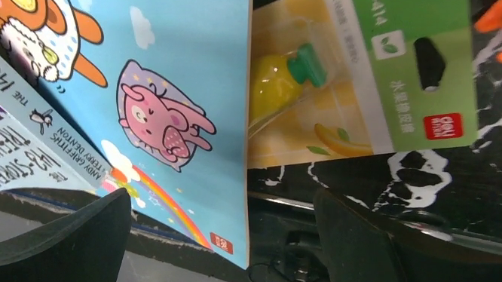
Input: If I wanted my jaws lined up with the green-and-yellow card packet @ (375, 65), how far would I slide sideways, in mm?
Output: Roughly 59 mm right for the green-and-yellow card packet @ (375, 65).
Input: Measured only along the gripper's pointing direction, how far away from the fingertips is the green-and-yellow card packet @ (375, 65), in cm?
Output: The green-and-yellow card packet @ (375, 65) is 1.2 cm ahead.
